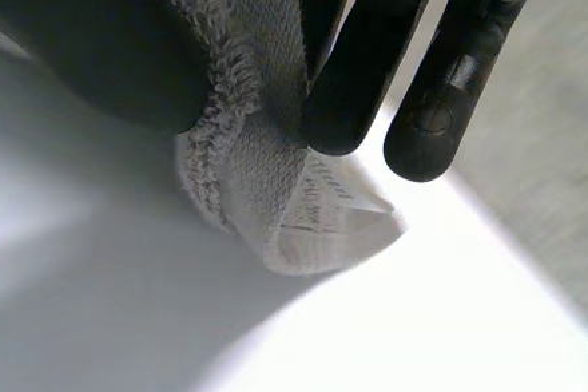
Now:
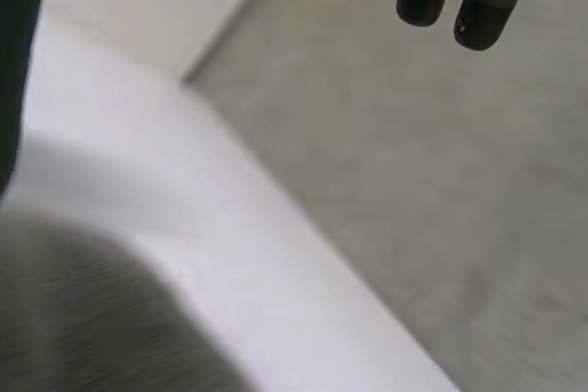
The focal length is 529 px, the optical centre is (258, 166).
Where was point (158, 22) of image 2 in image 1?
out of view
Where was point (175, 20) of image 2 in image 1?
out of view
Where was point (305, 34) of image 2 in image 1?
out of view
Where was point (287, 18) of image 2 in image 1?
out of view
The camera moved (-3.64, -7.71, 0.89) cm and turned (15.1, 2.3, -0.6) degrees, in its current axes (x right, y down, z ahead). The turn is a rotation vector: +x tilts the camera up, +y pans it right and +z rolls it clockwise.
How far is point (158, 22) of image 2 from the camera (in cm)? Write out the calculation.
In image 1: out of view, so can't triangulate
Depth by eye ≈ 84.4 cm
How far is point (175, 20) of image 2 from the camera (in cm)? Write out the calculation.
In image 1: out of view, so can't triangulate
Depth by eye ≈ 82.9 cm
